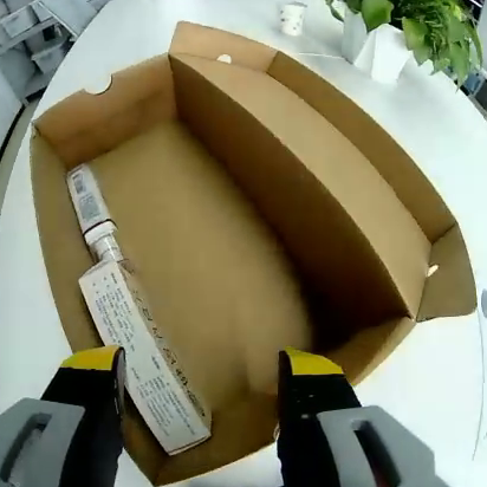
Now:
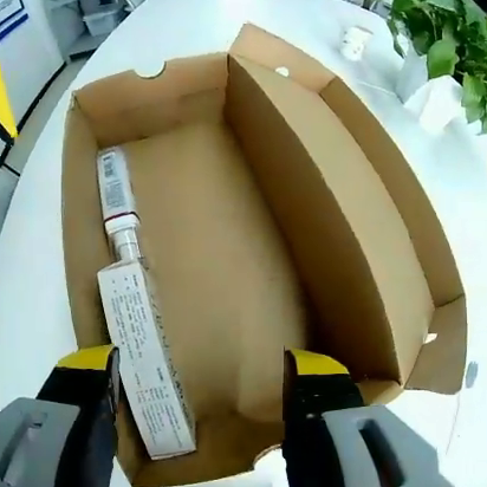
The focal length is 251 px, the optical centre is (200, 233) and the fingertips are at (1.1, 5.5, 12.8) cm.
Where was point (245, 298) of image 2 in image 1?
[233, 278]
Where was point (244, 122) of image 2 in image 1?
[198, 114]
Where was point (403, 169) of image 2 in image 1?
[363, 121]
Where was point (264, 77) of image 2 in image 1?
[207, 68]
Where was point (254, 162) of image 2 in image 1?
[216, 148]
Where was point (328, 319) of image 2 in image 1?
[322, 281]
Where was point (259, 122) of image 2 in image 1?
[212, 110]
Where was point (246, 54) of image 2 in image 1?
[186, 51]
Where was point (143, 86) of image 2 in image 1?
[96, 103]
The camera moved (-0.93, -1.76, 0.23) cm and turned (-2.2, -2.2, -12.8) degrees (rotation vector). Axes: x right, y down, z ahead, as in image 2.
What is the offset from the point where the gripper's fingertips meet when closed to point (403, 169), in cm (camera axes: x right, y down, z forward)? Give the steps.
In image 1: (363, 121)
Lens distortion: large, but it has little effect on this depth
Corrected for the turn = (363, 121) rotated by (2.2, 2.2, 12.8) degrees = (403, 148)
Disparity in y = 148 - 169 = -21 px
Pixels from centre = 148 - 233 = -85 px
Depth = (focal length * move down - pixels from centre * move ahead) / disparity = (251 * (-1.76) - (-85) * 0.23) / (-21) = (-441.76 - (-19.55)) / (-21) = -422.21 / (-21) = 20.1 cm
Right of the camera ≈ 22.3 cm
Down from the camera ≈ -7.1 cm
From the fingertips = (right, down, depth) - fingertips = (22.3, -7.1, 20.1) - (1.1, 5.5, 12.8) = (21.2, -12.6, 7.3) cm
Between the fingers? no
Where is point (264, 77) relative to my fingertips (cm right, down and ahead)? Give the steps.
In image 1: (207, 68)
Lens distortion: too large to triangulate
Estimated depth ≈ 18.5 cm
Right of the camera ≈ 5.6 cm
Down from the camera ≈ -13.9 cm
From the fingertips = (right, down, depth) - fingertips = (5.6, -13.9, 18.5) - (1.1, 5.5, 12.8) = (4.5, -19.4, 5.7) cm
Between the fingers? no
